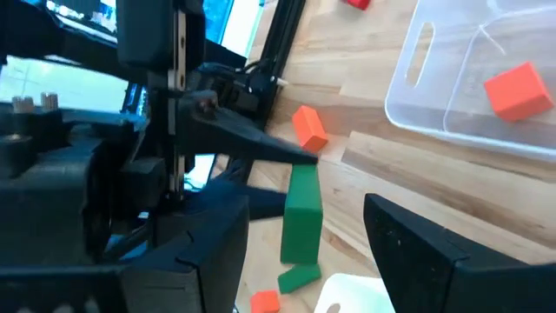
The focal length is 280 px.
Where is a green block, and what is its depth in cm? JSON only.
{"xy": [301, 227], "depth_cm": 11.4}
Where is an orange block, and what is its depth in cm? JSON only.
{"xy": [516, 89], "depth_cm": 20.6}
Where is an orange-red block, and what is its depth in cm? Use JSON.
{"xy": [269, 300], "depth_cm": 41.0}
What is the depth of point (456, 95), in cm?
27.3
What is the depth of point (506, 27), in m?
0.250
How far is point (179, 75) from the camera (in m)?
0.159
